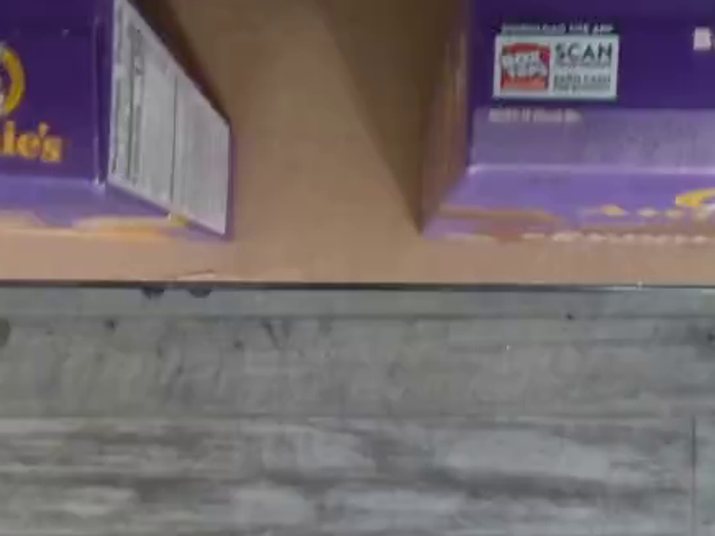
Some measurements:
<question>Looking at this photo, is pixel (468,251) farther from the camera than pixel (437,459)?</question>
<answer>no</answer>
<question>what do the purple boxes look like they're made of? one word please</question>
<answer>cardboard</answer>
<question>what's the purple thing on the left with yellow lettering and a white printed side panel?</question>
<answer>it's a purple box of some packaged product, with a name ending in "ie's" on it.</answer>
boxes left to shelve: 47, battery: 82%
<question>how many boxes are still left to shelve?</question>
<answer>there are 47 boxes left to shelve.</answer>
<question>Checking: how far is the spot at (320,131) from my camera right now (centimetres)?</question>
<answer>40.7 cm</answer>
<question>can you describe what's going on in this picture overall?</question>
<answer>two purple packages sit apart on a smooth tan surface, one at the left edge and one at the right. below the front edge of that surface there's a grey, wood-look floor. the image is a bit blurry and both packages are cut off by the frame.</answer>
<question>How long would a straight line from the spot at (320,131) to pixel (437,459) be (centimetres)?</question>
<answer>16.9 cm</answer>
